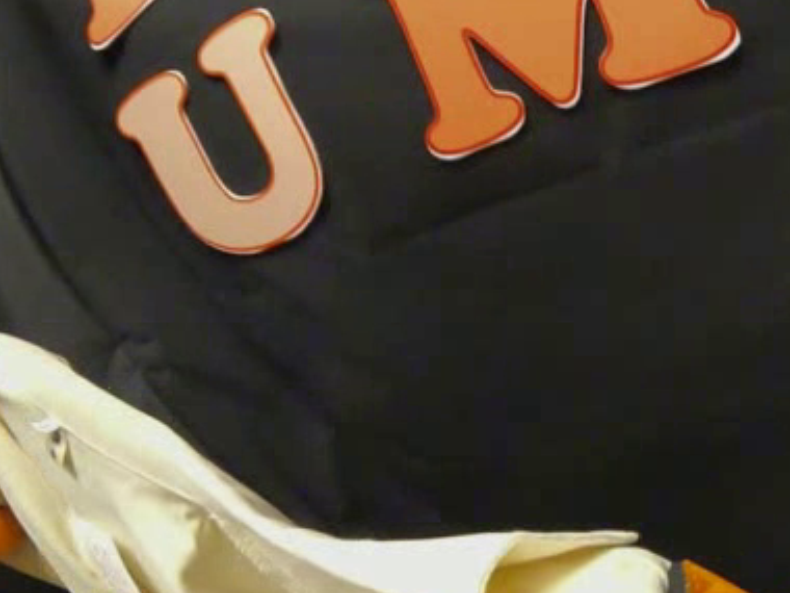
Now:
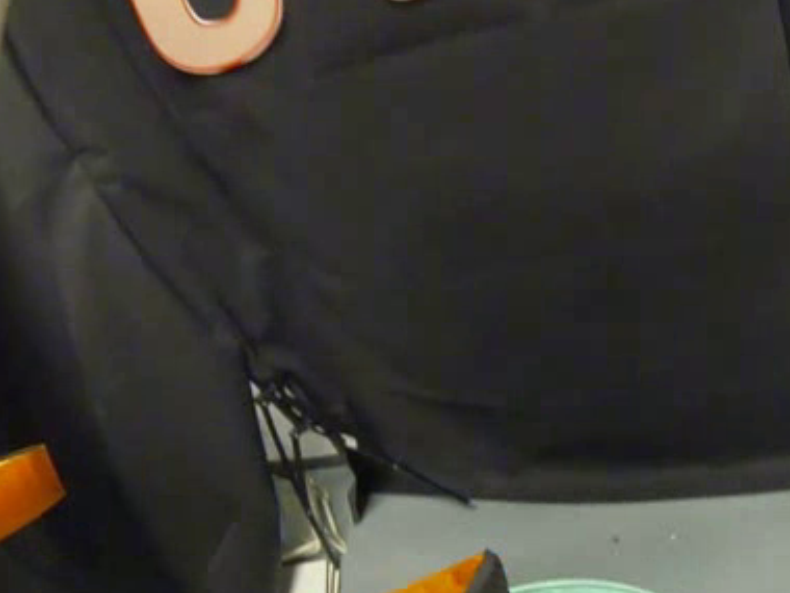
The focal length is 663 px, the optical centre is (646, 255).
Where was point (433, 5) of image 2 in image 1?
[489, 162]
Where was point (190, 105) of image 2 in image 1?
[236, 288]
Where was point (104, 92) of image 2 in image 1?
[140, 274]
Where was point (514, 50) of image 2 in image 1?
[587, 201]
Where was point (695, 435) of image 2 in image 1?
out of view
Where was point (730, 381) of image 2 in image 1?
out of view
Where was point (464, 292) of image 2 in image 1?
[564, 462]
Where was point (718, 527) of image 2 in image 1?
out of view
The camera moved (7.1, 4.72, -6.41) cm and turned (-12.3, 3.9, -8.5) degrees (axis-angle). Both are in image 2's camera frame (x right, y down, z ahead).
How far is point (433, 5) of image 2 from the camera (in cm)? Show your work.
In image 1: (489, 162)
Lens distortion: too large to triangulate
Depth ≈ 74.7 cm
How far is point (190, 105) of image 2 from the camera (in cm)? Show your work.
In image 1: (236, 288)
Lens distortion: too large to triangulate
Depth ≈ 81.5 cm
